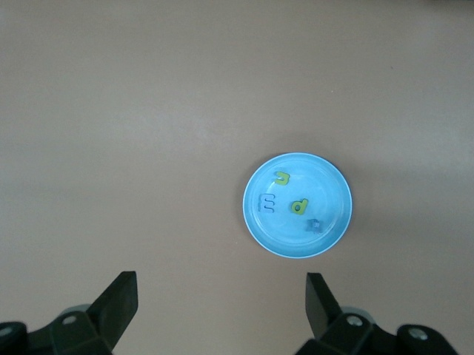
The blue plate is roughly 20.0 cm across.
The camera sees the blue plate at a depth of 55.3 cm.
